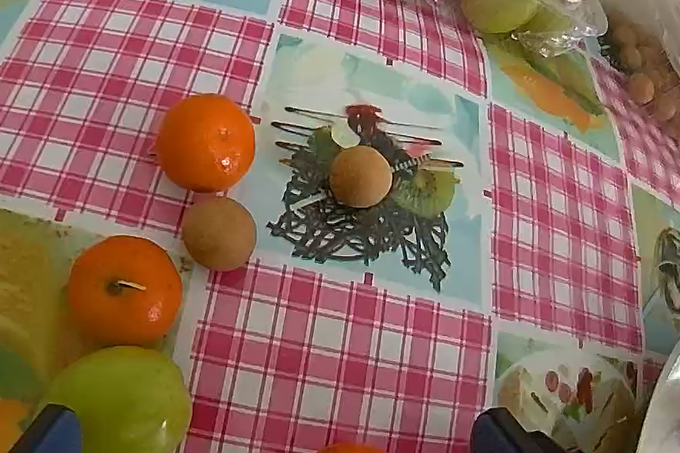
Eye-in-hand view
Counting pixel rows from the top of the image, which of the small brown fruit at column 216, row 230 or the green fruit at column 131, row 403 has the lower row index? Answer in JSON. -> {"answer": "the small brown fruit"}
Is the green fruit at column 131, row 403 closer to the image's left edge than to its right edge? Answer in JSON. -> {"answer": "yes"}
